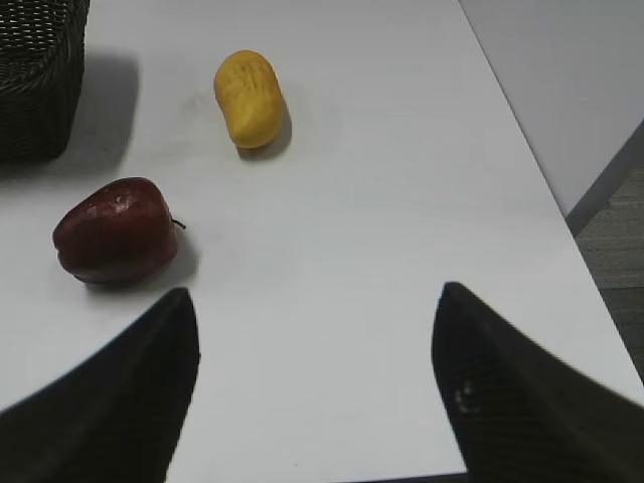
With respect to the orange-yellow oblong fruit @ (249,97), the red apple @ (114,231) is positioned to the left in the frame.
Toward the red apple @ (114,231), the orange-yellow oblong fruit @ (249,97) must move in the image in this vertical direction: down.
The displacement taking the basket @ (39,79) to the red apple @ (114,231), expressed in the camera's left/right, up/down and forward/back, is 0.069 m right, 0.112 m down and 0.033 m back.
